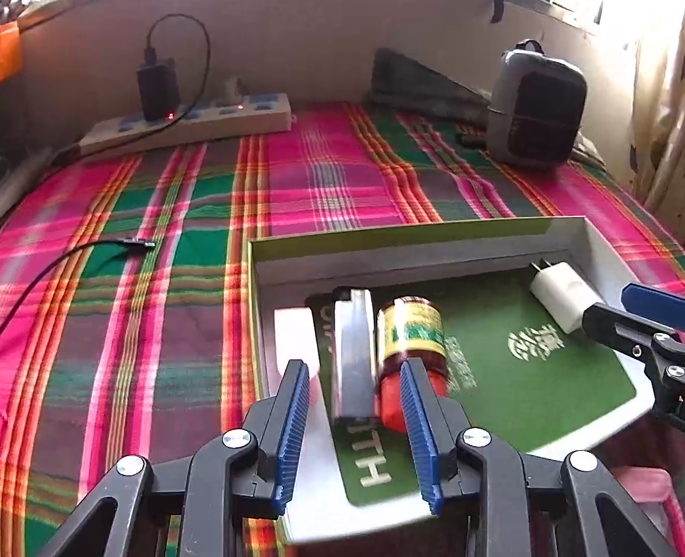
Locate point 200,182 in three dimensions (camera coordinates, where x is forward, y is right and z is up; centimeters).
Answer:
(29.0, -12.4, 8.3)

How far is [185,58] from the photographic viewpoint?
1.225ft

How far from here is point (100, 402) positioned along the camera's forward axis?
0.147 meters

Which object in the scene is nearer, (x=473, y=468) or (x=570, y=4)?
(x=473, y=468)

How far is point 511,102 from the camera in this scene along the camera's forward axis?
0.309 metres

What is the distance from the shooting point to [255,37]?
37.9cm

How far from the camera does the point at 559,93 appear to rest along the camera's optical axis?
0.295m

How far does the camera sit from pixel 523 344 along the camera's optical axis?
18.7 cm

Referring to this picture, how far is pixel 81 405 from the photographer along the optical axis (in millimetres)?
144

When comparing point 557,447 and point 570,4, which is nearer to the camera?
point 557,447

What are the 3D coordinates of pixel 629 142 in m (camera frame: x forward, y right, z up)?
(0.432, 0.484, 0.232)

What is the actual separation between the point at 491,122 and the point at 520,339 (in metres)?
0.261

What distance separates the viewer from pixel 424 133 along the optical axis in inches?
15.84

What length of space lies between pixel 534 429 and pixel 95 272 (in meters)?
0.286

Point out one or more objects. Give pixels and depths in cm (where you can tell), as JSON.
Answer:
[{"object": "jar", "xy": [411, 359]}, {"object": "silver block", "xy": [353, 353], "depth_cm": 16.7}, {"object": "black cable", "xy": [14, 309]}]

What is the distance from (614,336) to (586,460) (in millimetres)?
96

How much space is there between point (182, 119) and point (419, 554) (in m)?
0.423

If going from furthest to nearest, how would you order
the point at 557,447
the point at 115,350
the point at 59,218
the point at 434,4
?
1. the point at 434,4
2. the point at 59,218
3. the point at 115,350
4. the point at 557,447
